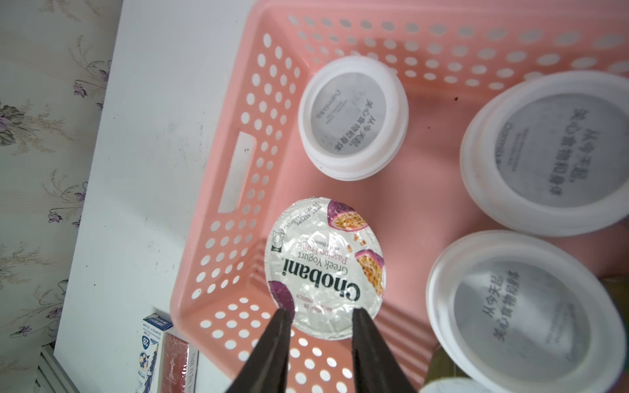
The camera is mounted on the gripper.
* **lateral correction for the small round white-lidded yogurt cup at (x=352, y=120):** right
* **the basket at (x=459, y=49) vertical misalignment, end effector frame:** up: 10.3 cm
* **tool tip to the basket along axis:** 10.8 cm
* **the small round white-lidded yogurt cup at (x=352, y=120) vertical offset from gripper line, end-effector frame:** up: 6.5 cm
